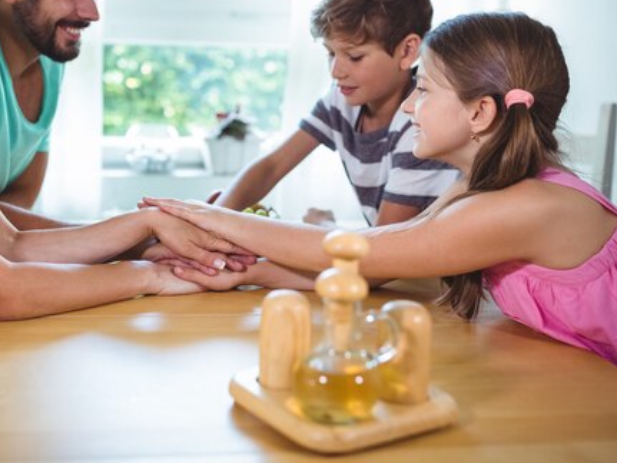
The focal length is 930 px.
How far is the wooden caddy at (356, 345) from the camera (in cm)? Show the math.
Opposite edges: (233, 400), (454, 400)
Actual size ≈ 23.6 cm
Size in pixels = 454 - 233 = 221 px
Depth = focal length · actual size / size in pixels = 930 · 23.6 / 221 = 99.3 cm
